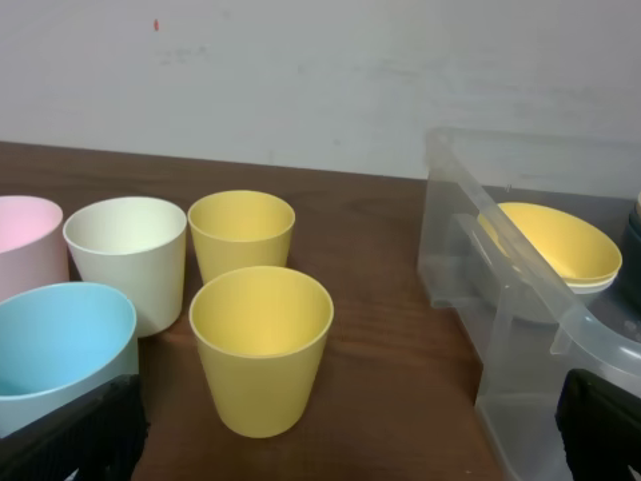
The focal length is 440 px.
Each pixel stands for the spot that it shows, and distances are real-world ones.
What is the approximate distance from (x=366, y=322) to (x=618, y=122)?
18.47 inches

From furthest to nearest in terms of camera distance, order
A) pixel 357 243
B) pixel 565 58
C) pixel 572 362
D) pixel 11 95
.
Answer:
pixel 11 95 > pixel 565 58 > pixel 357 243 > pixel 572 362

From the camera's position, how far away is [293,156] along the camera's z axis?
59.9 cm

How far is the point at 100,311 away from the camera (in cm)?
24.6

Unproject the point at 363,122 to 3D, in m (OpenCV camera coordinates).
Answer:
(0.058, -0.155, 0.569)

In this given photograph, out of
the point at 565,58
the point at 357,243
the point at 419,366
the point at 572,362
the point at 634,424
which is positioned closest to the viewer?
the point at 634,424

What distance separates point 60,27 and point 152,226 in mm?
358

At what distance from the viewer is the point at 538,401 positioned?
21.4 cm

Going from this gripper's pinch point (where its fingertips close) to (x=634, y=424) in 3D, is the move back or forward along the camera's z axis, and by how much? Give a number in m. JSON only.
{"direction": "back", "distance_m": 0.027}

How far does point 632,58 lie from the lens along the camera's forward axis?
513 mm

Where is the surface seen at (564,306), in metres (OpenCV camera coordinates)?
(0.104, 0.028, 0.179)

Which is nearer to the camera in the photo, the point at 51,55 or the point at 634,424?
the point at 634,424

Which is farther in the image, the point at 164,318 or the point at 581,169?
the point at 581,169

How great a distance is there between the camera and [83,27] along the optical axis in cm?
52.5

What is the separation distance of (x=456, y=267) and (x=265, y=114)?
1.146 ft

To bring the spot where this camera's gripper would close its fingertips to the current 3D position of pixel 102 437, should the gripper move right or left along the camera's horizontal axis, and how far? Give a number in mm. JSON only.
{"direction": "left", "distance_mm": 45}

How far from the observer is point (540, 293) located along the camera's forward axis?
0.19m

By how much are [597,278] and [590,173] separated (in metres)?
0.12

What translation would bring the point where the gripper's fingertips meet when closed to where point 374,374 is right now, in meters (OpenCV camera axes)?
(0.035, 0.063, 0.215)

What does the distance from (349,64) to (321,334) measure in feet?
1.33

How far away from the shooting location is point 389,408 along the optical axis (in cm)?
28.8

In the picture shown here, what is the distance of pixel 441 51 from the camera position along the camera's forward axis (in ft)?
1.70

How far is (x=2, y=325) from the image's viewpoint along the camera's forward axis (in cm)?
22.8

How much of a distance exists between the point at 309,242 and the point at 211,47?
27.4 cm

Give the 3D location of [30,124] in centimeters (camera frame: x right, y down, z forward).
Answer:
(-38.2, -15.2, 58.9)

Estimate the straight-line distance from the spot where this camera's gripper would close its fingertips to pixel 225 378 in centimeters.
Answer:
14.5
